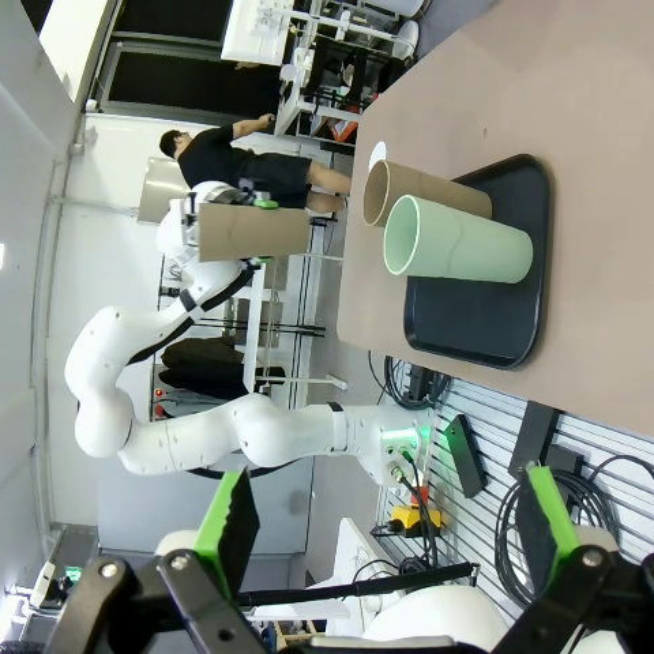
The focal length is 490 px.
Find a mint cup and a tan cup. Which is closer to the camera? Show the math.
Mint cup: at (433, 239), depth ≈ 48.1 cm
Tan cup: at (391, 180), depth ≈ 55.6 cm
Compare the depths: 48.1 < 55.6
Closer to the camera: mint cup
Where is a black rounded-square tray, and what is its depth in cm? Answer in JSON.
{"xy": [485, 323], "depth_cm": 62.6}
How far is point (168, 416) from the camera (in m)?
4.110
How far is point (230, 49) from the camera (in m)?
2.756
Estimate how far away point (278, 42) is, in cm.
284.2
